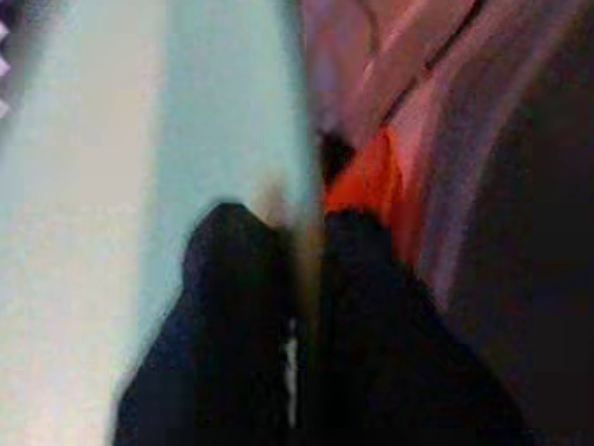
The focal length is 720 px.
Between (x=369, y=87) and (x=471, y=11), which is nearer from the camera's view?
(x=471, y=11)

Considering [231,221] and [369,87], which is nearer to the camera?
[231,221]

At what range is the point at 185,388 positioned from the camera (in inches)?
2.62

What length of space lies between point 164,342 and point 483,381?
31mm

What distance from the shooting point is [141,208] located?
0.542 ft

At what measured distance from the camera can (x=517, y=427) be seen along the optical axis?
67mm

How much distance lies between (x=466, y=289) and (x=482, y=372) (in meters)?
0.231

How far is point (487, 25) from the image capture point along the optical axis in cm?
39.2

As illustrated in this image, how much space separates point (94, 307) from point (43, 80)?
0.245ft

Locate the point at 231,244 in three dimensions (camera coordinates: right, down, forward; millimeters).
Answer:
(-8, 2, 84)

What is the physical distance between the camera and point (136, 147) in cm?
17.0

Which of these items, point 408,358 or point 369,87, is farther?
point 369,87

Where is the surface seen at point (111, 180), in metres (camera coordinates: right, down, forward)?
(-0.048, -0.011, 0.176)

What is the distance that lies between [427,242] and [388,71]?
0.213m

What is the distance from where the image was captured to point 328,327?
80 mm

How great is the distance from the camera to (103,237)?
17.6 centimetres

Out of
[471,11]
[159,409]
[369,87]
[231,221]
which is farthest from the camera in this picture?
[369,87]

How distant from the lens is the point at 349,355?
0.074 m

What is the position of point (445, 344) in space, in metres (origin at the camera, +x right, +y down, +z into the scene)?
(0.015, 0.012, 0.072)

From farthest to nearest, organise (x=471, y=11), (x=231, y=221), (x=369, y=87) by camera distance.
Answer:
(x=369, y=87)
(x=471, y=11)
(x=231, y=221)

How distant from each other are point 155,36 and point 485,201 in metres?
0.199

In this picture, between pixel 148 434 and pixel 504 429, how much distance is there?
32 mm

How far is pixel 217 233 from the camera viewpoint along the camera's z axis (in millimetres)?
85
